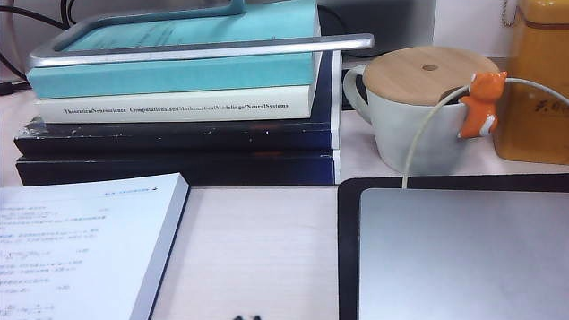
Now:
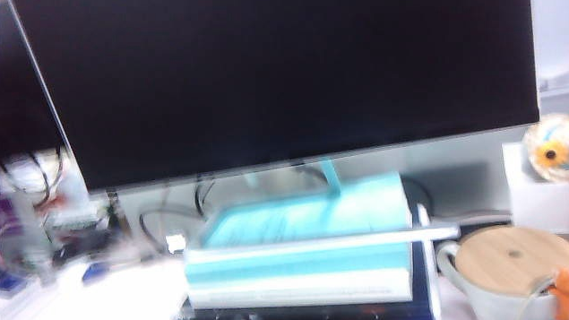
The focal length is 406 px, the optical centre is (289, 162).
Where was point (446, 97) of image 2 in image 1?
out of view
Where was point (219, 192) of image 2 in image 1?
[93, 3]
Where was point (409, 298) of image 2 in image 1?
[307, 115]
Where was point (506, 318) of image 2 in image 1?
[408, 133]
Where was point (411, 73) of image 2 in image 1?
out of view
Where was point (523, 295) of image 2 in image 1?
[432, 103]
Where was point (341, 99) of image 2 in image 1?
out of view
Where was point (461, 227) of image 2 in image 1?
hidden
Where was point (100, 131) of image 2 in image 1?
out of view
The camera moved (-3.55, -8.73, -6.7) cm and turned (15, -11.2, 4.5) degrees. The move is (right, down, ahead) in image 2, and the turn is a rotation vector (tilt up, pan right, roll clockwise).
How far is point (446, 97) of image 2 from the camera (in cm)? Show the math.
In image 1: out of view, so can't triangulate
Estimated depth ~ 40.4 cm
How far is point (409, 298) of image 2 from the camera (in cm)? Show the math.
In image 1: (307, 115)
Lens distortion: small
Without the rotation = (307, 115) rotated by (-15, 11.2, -4.5) degrees = (389, 218)
Shift in y = 218 - 298 = -80 px
Pixels from centre = 218 - 162 = 56 px
Depth = (focal length * move down - pixels from centre * move ahead) / shift = (406 * (-8.73) - 56 * (-6.7)) / (-80) = (-3544.38 - (-375.2)) / (-80) = -3169.18 / (-80) = 39.6 cm
